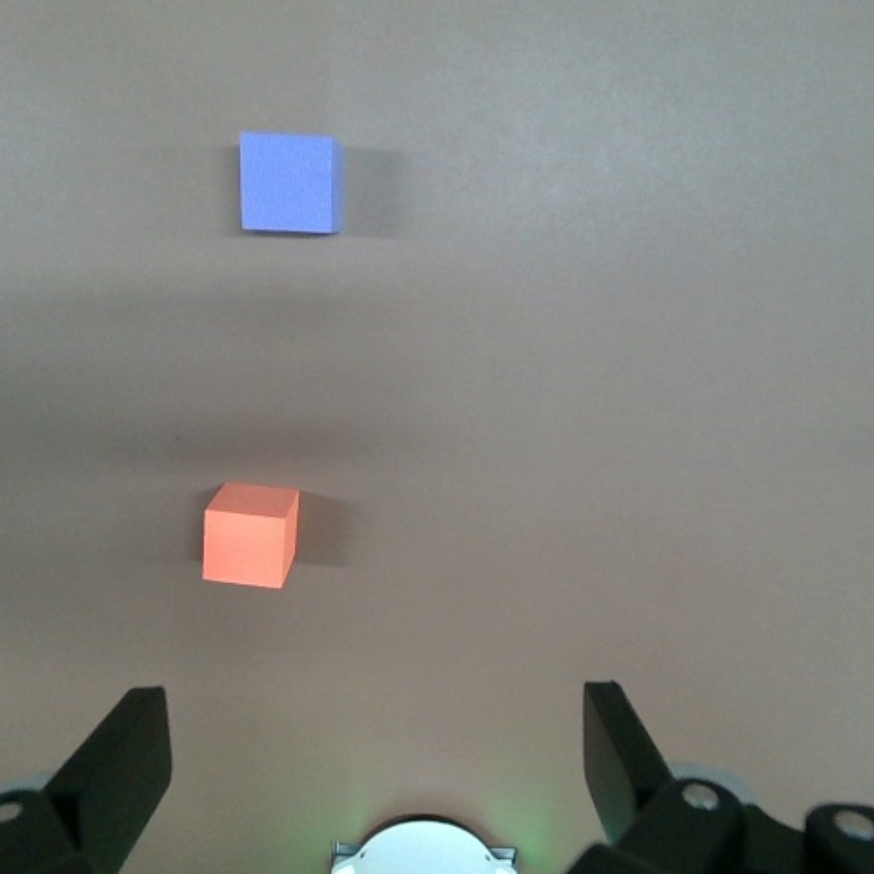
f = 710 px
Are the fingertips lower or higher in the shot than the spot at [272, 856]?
higher
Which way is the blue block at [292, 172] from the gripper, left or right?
left
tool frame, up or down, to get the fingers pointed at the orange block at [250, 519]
down
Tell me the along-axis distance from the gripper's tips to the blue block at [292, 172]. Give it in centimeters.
31.4
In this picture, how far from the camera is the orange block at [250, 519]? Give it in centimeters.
52.8
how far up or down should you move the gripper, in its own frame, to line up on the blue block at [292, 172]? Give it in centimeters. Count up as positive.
19.7
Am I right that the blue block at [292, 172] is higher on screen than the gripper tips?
yes
